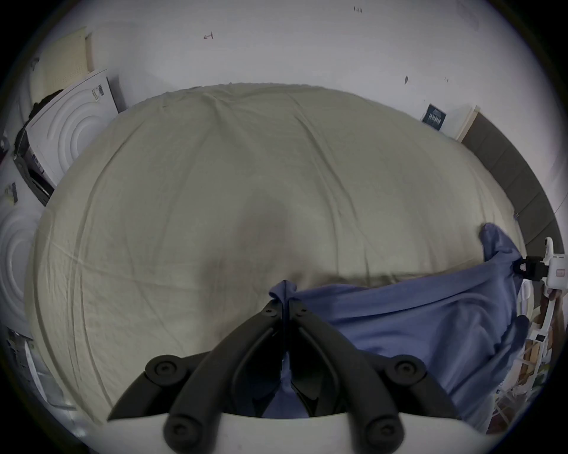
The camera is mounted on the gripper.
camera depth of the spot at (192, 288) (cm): 13.4
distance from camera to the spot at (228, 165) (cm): 21.4
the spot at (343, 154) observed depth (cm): 24.7
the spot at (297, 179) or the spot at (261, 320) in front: spot at (261, 320)
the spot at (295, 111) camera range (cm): 33.2
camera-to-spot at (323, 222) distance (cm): 17.8
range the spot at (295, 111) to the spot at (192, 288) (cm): 40.0
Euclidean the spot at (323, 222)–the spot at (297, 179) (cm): 6.7
